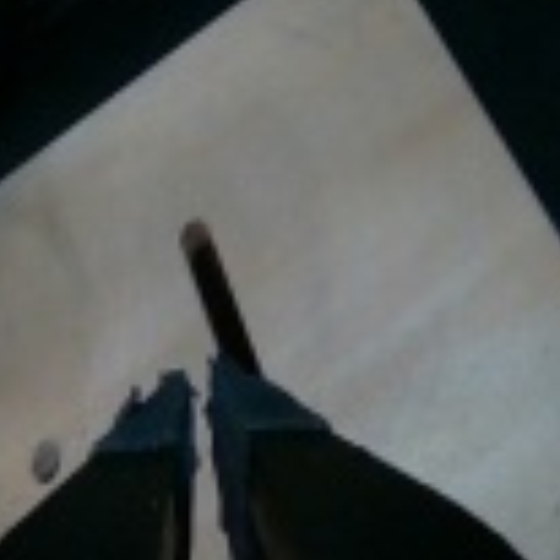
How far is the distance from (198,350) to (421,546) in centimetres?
13.8

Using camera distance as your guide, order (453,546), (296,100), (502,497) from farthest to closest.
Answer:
(296,100) → (502,497) → (453,546)

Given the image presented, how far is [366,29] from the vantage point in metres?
0.247

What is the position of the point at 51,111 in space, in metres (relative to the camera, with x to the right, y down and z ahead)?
(-0.118, -0.065, 0.430)

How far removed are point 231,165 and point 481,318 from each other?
77 mm

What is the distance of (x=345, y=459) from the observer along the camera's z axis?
10.6 cm

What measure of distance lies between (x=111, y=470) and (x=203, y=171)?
146 mm

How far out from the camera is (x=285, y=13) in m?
0.259

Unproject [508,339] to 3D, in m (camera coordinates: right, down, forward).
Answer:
(0.050, 0.010, 0.199)

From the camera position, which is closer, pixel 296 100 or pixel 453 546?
pixel 453 546

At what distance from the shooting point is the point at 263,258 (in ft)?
0.743

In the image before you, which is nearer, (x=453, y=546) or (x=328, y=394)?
(x=453, y=546)

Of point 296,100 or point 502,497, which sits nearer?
point 502,497

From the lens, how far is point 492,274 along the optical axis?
0.678ft

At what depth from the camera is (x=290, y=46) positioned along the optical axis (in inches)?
9.96

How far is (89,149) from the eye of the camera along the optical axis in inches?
10.21

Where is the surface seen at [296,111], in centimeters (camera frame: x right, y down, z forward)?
(0.4, -3.5, 24.3)

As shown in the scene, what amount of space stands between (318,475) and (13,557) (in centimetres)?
3.7

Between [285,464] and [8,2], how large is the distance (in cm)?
38.9

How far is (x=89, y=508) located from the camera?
0.312ft

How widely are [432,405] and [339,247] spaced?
40 millimetres

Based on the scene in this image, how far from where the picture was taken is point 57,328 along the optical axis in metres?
0.235

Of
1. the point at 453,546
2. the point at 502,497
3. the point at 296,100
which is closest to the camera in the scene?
the point at 453,546
